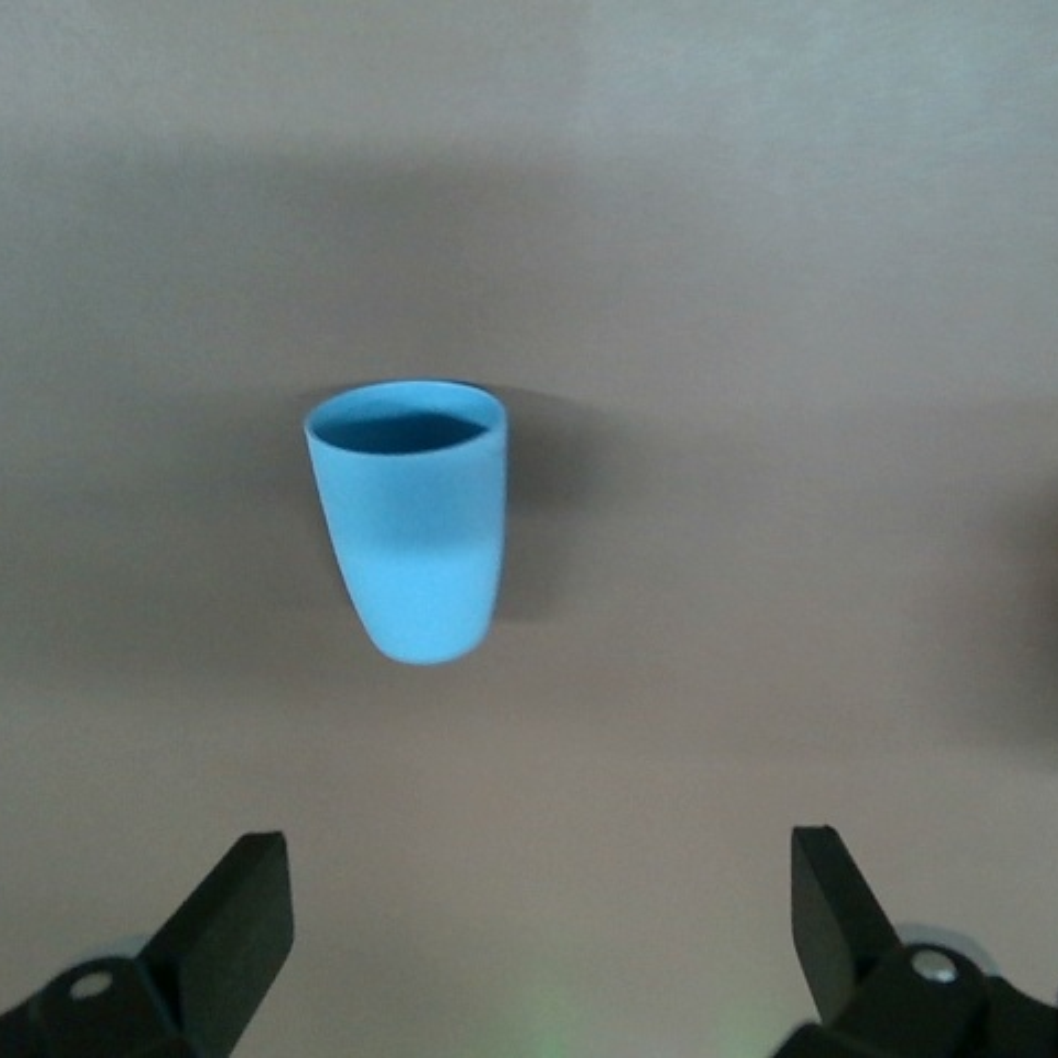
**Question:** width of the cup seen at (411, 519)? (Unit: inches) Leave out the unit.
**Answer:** 2.8

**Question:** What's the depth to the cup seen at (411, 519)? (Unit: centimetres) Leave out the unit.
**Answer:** 31.9

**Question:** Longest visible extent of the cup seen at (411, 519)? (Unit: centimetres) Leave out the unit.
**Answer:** 12.0

